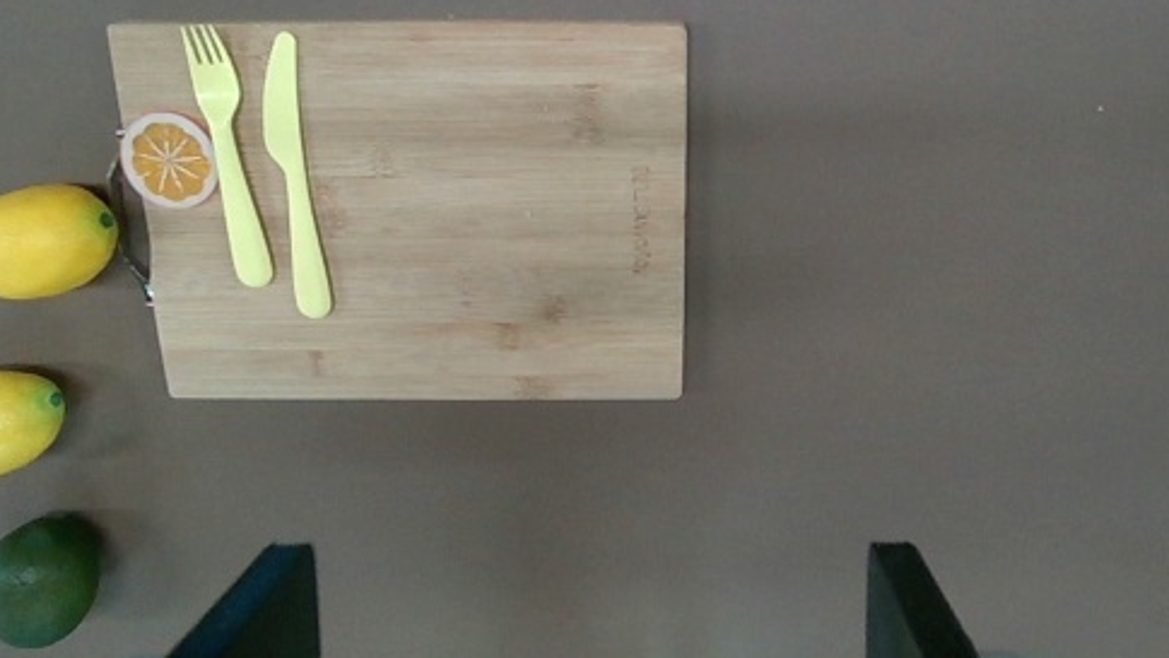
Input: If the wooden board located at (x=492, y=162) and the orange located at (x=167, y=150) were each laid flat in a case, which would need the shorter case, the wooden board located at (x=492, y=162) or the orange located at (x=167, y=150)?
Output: The orange.
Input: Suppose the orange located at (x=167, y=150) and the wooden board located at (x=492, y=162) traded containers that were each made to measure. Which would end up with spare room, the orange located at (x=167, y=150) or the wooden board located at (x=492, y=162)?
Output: The orange.
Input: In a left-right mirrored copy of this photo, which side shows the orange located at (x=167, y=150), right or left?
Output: Right.
